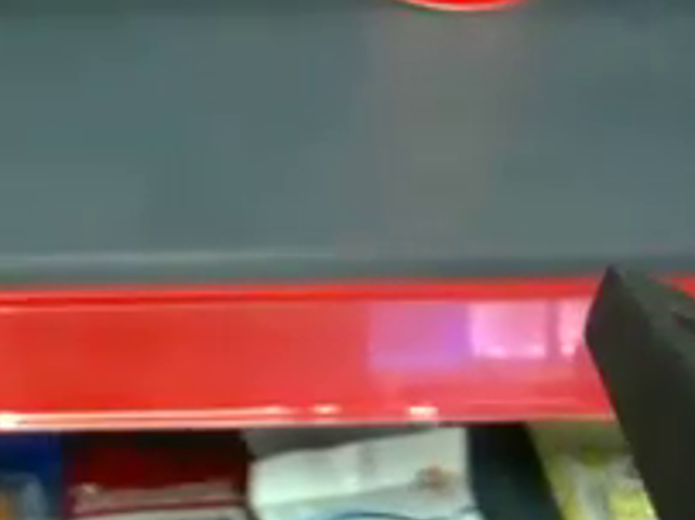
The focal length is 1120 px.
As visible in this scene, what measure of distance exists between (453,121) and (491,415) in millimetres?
101

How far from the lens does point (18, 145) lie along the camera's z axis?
0.344 meters

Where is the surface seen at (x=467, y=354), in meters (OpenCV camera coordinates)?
(0.031, 0.027, 0.328)

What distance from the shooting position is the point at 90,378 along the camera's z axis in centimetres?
30.3

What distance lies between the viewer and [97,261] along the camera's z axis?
305mm

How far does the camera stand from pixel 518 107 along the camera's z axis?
0.394 m

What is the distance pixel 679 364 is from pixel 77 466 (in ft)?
2.148

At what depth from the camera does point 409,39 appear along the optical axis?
0.422m

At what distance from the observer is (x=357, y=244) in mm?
326

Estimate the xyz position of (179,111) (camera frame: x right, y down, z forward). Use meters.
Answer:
(-0.055, -0.049, 0.370)

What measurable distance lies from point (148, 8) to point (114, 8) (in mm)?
13

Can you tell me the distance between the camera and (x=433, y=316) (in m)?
0.322

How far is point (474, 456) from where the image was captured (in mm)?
812

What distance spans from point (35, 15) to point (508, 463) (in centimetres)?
51.4

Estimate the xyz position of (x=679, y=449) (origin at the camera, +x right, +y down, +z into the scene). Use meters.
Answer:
(0.032, 0.019, 0.123)

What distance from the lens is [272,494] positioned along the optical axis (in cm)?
69.8
